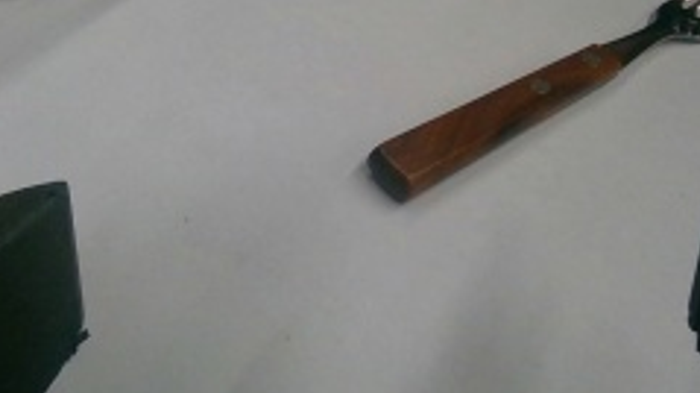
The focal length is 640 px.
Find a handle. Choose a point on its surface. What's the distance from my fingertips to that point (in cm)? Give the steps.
Where the fingertips would meet: at (379, 204), depth: about 11.4 cm
Handle: at (417, 156), depth: about 16.9 cm
Ahead = object depth - fingertip depth = 16.9 - 11.4 = 5.5 cm
Right of the fingertips: about 1.5 cm
Down from the fingertips: about -0.9 cm
Total distance = sqrt(ahead^2 + right^2 + down^2) = sqrt(5.5^2 + 1.5^2 + (-0.9)^2) = 5.8 cm
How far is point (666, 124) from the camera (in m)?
0.203
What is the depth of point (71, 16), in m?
0.203
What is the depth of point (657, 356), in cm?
14.8
